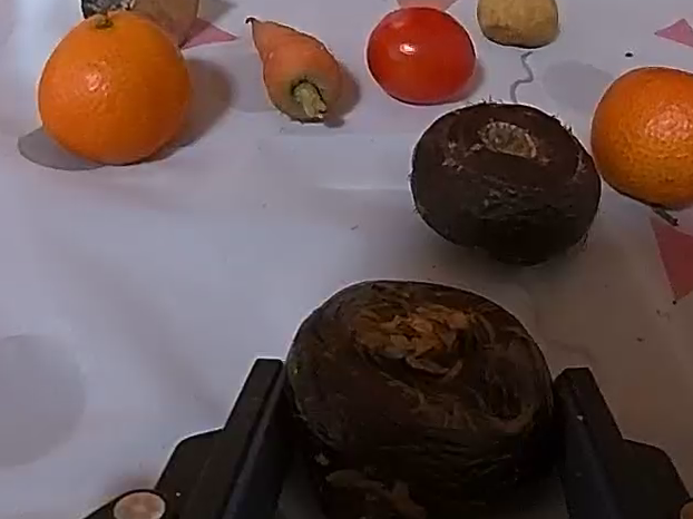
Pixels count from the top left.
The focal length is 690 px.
How far away does the tomato sit from the point where this was shot in millimeters? 190 mm
Width of the tomato please. Use millimeters. 31 mm
